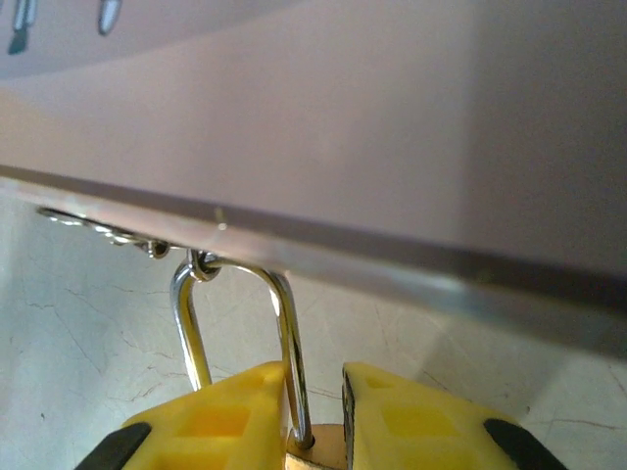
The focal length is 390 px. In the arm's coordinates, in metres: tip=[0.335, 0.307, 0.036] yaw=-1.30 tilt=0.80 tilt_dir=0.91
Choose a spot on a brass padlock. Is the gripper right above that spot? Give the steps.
Brass padlock: at (318, 454)
Going straight down, the gripper lands at: (357, 366)
Gap right in the picture ≈ 0.001 m
Gap up in the picture ≈ -0.017 m
Picture right, in the arm's axes = (cos(yaw), sin(yaw)) = (cos(-1.30), sin(-1.30)) = (0.267, -0.964)
Picture up, in the arm's axes = (-sin(yaw), cos(yaw)) = (0.964, 0.267)
Move = gap right * picture right + gap up * picture up = 0.001 * (0.267, -0.964) + (-0.017) * (0.964, 0.267) = (-0.016, -0.006) m
New position = tip + move = (0.335, 0.307) + (-0.016, -0.006) = (0.319, 0.301) m
Length of the move = sqrt((-0.016)^2 + (-0.006)^2) = 0.017 m
Lined up (within 0.02 m)? 0.017 < 0.02, so yes
